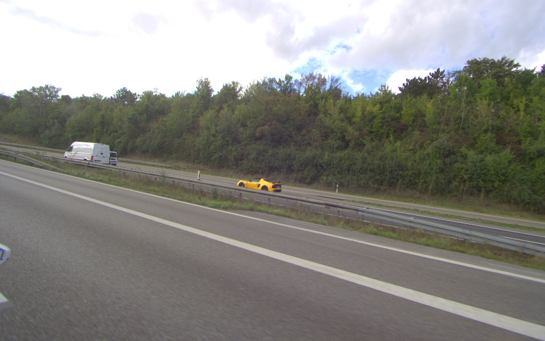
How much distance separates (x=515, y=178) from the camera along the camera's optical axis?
29136 millimetres

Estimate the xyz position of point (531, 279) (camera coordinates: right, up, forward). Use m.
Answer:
(6.07, -2.29, 6.59)

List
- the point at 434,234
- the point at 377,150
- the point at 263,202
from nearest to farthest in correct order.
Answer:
the point at 434,234 → the point at 263,202 → the point at 377,150

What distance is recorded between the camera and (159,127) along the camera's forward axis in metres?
52.5

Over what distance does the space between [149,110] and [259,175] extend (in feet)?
115

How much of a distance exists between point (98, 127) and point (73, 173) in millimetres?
49748

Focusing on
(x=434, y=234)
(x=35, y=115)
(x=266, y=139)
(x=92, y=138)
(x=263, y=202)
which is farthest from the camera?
(x=35, y=115)

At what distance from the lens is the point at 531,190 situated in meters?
27.6

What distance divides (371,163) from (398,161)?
3.10 metres

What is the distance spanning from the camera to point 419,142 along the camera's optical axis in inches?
1441

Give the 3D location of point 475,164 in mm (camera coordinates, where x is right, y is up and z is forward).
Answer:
(22613, 1490, 31481)

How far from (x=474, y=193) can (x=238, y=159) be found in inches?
1239

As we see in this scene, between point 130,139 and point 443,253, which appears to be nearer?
point 443,253

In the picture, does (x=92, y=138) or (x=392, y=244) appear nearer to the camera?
(x=392, y=244)

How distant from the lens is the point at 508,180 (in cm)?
3001

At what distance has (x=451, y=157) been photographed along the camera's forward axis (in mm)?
33725

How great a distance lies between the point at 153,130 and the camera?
5479cm

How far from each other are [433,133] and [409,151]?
6087 mm

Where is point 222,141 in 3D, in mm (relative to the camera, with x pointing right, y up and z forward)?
(-8578, 5839, 46584)

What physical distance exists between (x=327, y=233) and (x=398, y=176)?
92.9 feet

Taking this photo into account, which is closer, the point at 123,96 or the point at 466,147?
the point at 466,147

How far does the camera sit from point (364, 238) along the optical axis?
9.06m

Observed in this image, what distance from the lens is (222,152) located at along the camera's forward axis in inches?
1811
